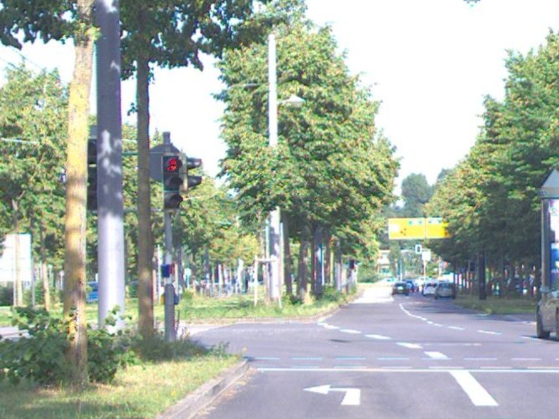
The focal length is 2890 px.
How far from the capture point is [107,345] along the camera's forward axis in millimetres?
30660

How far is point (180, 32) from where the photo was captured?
124ft

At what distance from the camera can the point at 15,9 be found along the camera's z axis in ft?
65.7

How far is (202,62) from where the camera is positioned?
138ft

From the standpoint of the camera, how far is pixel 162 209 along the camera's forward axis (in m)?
40.3

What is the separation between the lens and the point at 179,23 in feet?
124

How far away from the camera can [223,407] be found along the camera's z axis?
1106 inches
